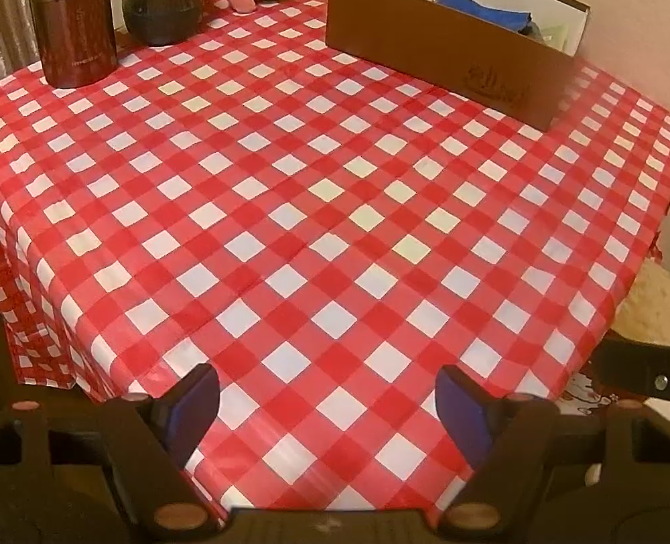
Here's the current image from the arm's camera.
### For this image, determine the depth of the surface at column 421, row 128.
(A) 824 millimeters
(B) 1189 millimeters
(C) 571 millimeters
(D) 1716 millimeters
(C)

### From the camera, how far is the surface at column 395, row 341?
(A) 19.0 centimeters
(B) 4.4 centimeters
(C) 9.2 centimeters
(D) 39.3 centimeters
(D)

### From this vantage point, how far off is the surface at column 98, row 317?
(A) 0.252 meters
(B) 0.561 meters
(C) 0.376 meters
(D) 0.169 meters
(C)

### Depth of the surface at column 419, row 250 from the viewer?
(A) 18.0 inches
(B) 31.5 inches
(A)

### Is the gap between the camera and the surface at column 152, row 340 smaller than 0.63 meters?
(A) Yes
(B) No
(A)

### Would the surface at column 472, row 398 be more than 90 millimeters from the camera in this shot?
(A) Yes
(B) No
(A)

